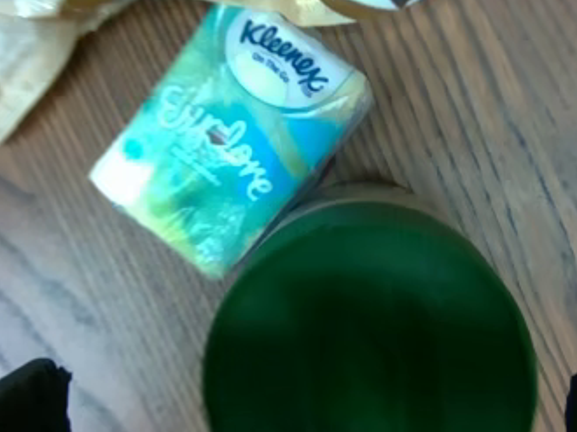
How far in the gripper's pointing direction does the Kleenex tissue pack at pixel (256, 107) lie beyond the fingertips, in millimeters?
85 millimeters.
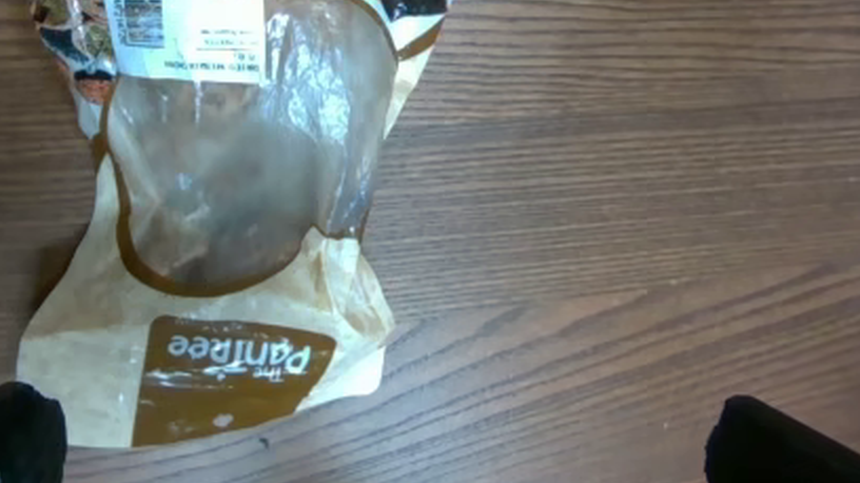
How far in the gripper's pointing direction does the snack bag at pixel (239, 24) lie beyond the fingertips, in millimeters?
148 millimeters.
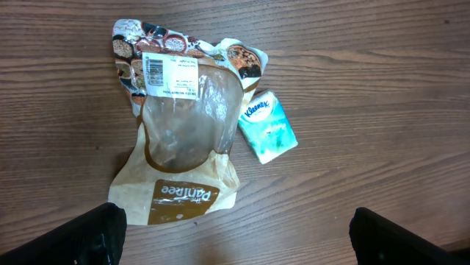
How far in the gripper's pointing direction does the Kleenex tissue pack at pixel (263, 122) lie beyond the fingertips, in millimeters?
180 millimeters.
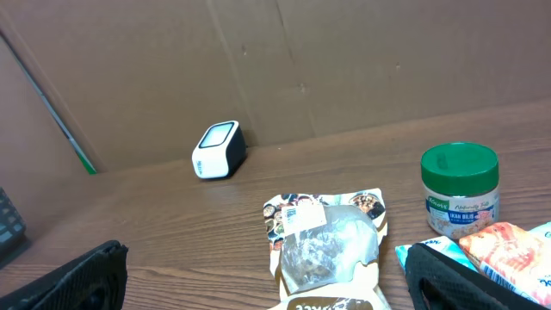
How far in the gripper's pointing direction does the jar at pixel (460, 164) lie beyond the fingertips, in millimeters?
169 millimeters.
